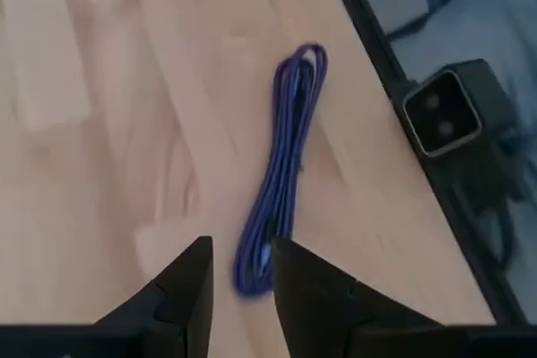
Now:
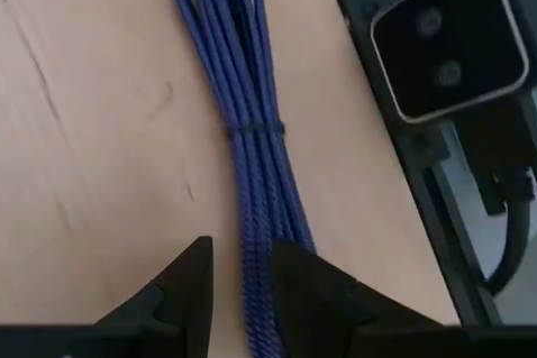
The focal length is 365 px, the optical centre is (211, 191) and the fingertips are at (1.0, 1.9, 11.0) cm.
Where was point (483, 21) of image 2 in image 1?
[458, 102]
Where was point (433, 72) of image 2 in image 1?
[437, 126]
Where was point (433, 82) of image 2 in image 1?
[438, 132]
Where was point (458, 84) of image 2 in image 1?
[451, 134]
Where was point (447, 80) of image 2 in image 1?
[445, 131]
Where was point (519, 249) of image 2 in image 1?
[511, 238]
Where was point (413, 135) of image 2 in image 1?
[437, 164]
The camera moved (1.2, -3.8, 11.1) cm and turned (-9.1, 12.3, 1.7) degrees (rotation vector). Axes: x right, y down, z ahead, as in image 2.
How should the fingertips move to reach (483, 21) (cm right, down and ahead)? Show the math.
In image 1: (458, 102)
Lens distortion: small
With the camera's turn undone = (458, 102) rotated by (9.1, -12.3, -1.7) degrees = (363, 45)
Disparity in x = 363 - 483 = -120 px
Pixels from centre = 363 - 211 = 152 px
Depth = (focal length * move right - pixels from centre * move ahead) / disparity = (365 * 1.2 - 152 * 11.1) / (-120) = (438 - 1687.2) / (-120) = -1249.2 / (-120) = 10.4 cm
Right of the camera: about 7.9 cm
Down from the camera: about -4.9 cm
Offset = (right, down, depth) - fingertips = (7.9, -4.9, 10.4) - (1.0, 1.9, 11.0) = (6.9, -6.8, -0.6) cm
Would closing now pinch that exact spot? no
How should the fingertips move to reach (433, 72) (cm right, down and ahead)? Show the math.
In image 1: (437, 126)
Lens distortion: small
With the camera's turn undone = (437, 126) rotated by (9.1, -12.3, -1.7) degrees = (344, 68)
Disparity in x = 344 - 433 = -89 px
Pixels from centre = 344 - 211 = 133 px
Depth = (focal length * move right - pixels from centre * move ahead) / disparity = (365 * 1.2 - 133 * 11.1) / (-89) = (438 - 1476.3) / (-89) = -1038.3 / (-89) = 11.7 cm
Right of the camera = (x - centre x) * depth / focal length = (433 - 211) * 11.7 / 365 = 7.1 cm
Down from the camera = (y - centre y) * depth / focal length = (72 - 191) * 11.7 / 365 = -3.8 cm
Offset = (right, down, depth) - fingertips = (7.1, -3.8, 11.7) - (1.0, 1.9, 11.0) = (6.1, -5.7, 0.7) cm
Would closing now pinch that exact spot? no
